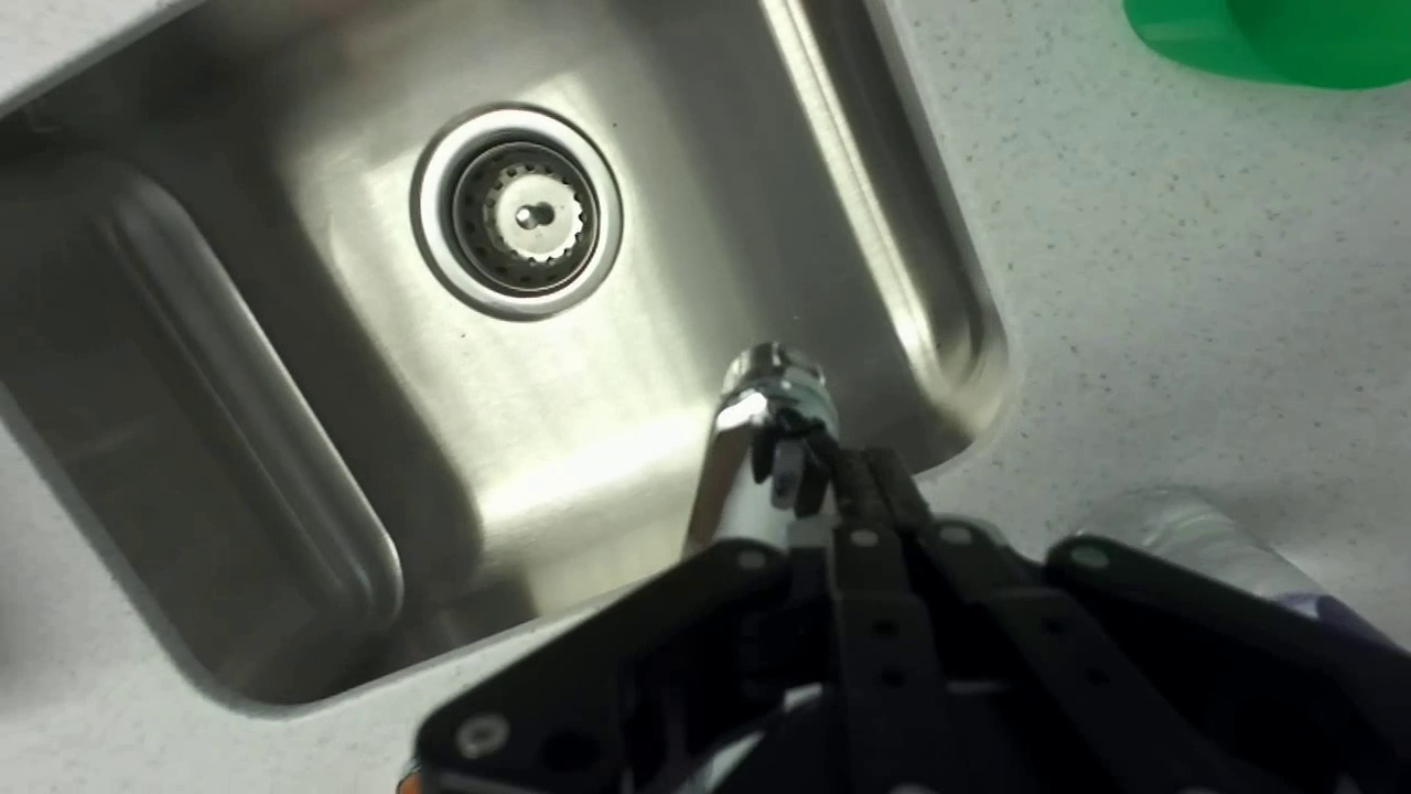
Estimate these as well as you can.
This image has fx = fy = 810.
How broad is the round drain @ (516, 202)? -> roughly 11.7cm
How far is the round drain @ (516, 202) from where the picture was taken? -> roughly 46.3cm
